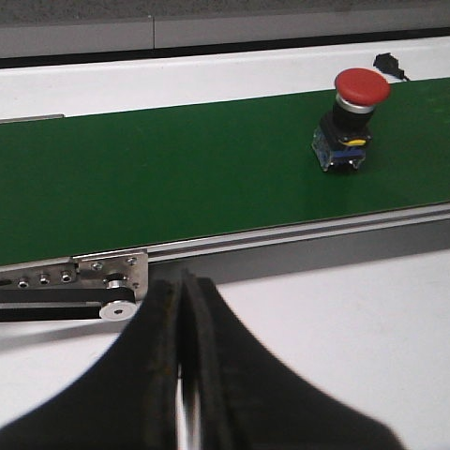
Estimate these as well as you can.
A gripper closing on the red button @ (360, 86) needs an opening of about 4 cm.
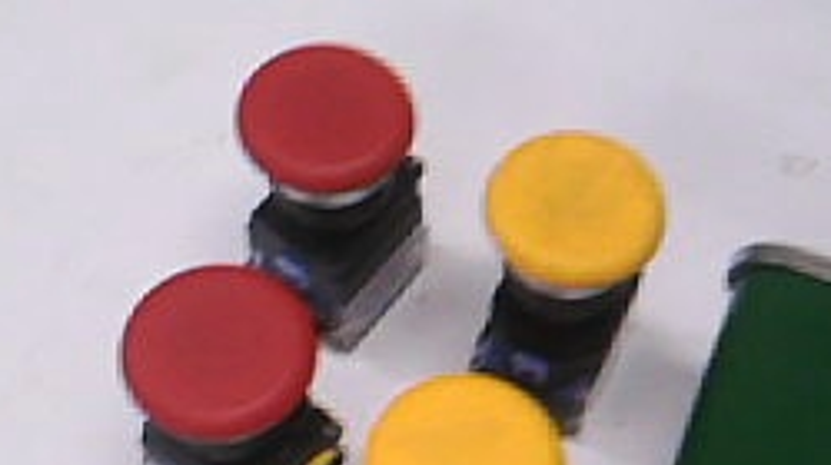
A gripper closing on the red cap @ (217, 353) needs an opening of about 4 cm.
